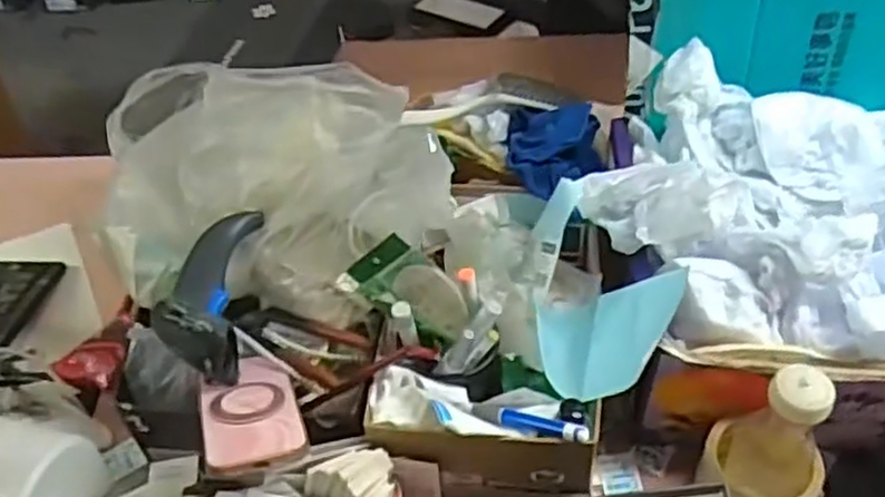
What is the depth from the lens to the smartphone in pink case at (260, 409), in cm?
61.9
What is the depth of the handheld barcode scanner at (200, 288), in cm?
67.9
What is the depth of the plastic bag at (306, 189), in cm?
75.8
